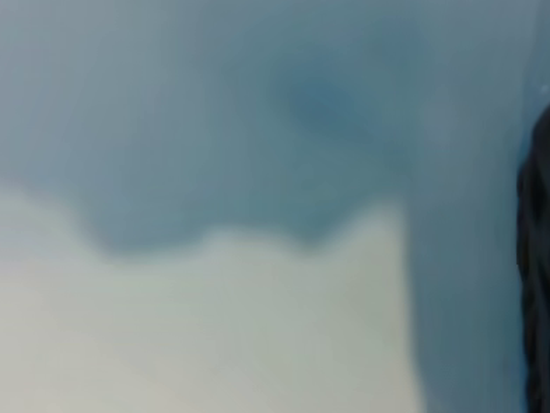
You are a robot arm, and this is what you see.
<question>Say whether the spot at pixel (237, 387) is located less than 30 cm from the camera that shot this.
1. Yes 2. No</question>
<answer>1.</answer>
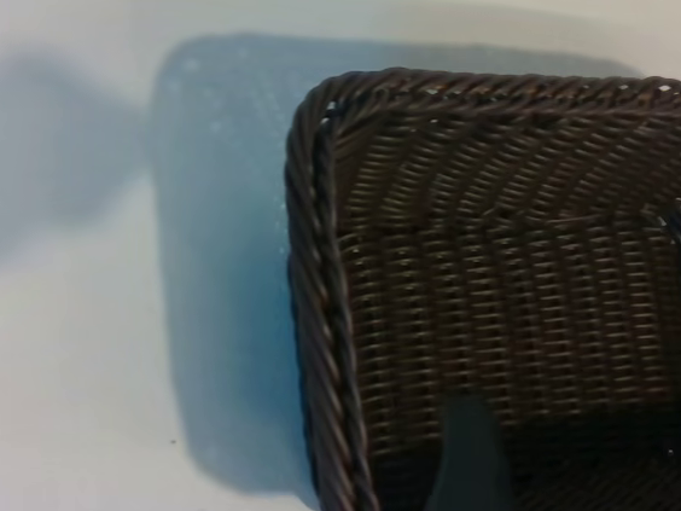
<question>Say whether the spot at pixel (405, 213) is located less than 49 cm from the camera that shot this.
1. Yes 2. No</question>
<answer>1.</answer>
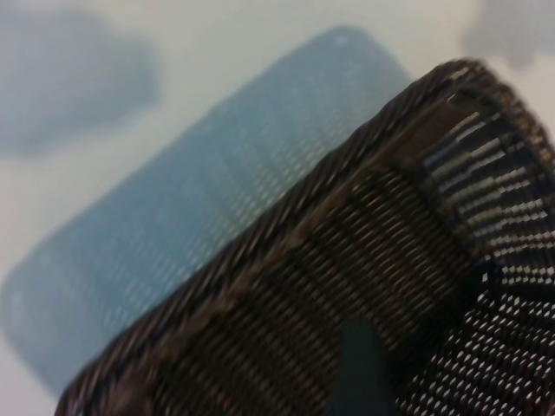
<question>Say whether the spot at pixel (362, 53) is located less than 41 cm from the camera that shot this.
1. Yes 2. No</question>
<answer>1.</answer>
